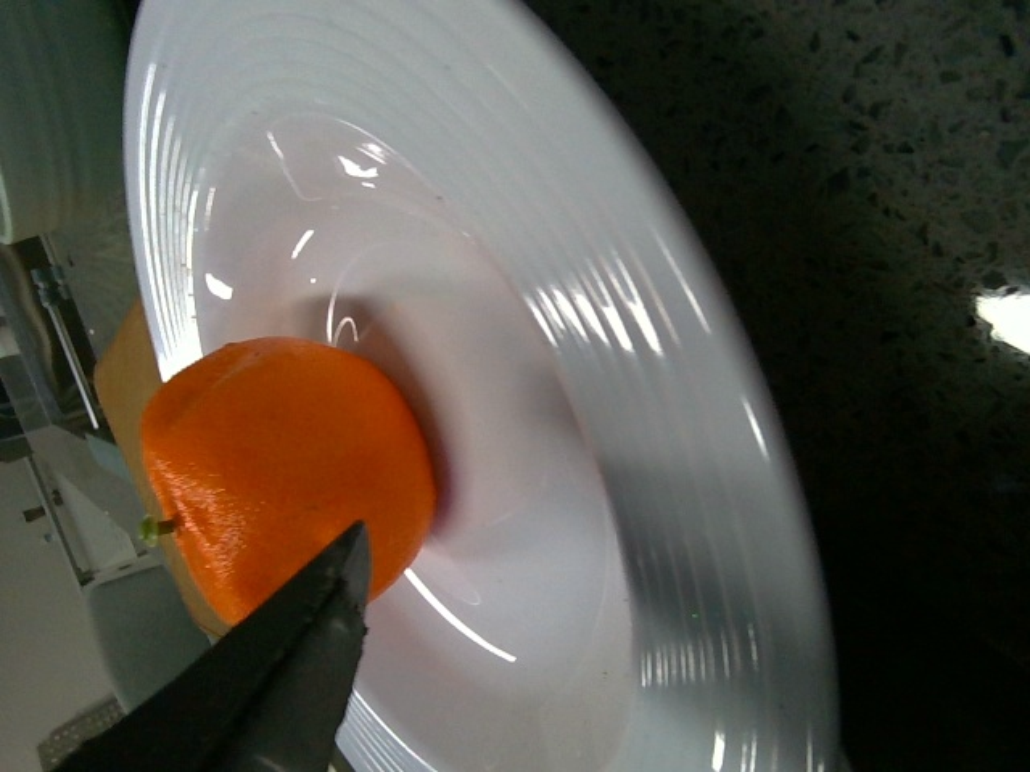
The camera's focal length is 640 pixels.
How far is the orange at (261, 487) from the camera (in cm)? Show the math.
Actual span ≈ 5.6 cm
Opposite edges: (175, 523), (415, 423)
Apparent span = sqrt((415 - 175)^2 + (523 - 423)^2) = 260 px
Distance from the camera = focal length * actual span / apparent span = 640 * 5.6 / 260 = 13.8 cm
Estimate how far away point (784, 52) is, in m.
0.077
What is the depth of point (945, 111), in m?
0.067
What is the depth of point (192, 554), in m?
0.139
